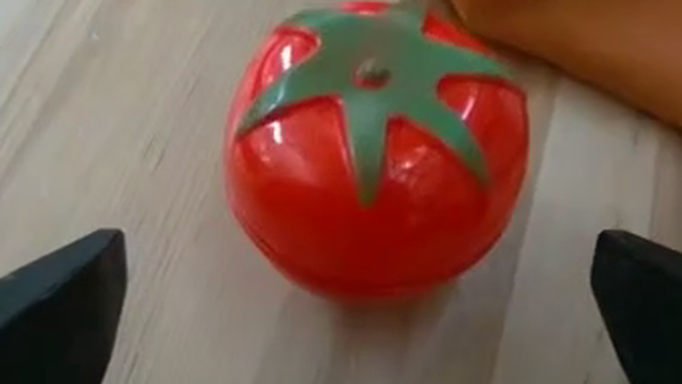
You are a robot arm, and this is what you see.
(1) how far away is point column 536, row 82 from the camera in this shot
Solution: 16.2 cm.
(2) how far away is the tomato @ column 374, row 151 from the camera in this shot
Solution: 9.8 cm.
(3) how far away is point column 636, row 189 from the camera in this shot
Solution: 15.3 cm.
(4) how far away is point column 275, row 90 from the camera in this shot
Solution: 10.5 cm.
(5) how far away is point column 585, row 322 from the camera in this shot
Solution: 14.0 cm.
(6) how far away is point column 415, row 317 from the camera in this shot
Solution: 13.8 cm.
